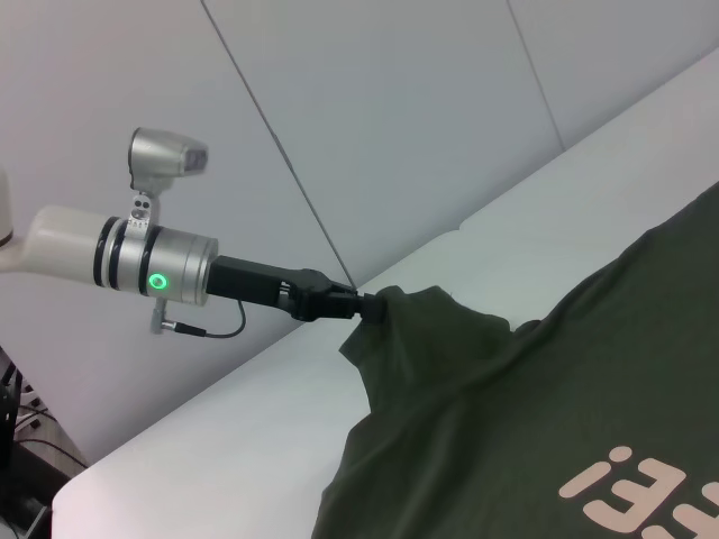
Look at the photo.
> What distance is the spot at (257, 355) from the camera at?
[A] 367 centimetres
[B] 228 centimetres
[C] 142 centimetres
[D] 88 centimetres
D
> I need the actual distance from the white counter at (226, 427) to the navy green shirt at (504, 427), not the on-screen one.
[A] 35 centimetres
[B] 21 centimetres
A
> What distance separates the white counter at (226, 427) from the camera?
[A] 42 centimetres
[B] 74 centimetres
B
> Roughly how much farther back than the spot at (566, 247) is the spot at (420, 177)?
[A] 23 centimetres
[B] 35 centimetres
A
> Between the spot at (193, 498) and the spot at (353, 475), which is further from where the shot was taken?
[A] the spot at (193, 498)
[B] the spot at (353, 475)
A
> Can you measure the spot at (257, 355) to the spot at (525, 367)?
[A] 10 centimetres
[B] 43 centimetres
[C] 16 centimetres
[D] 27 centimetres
B
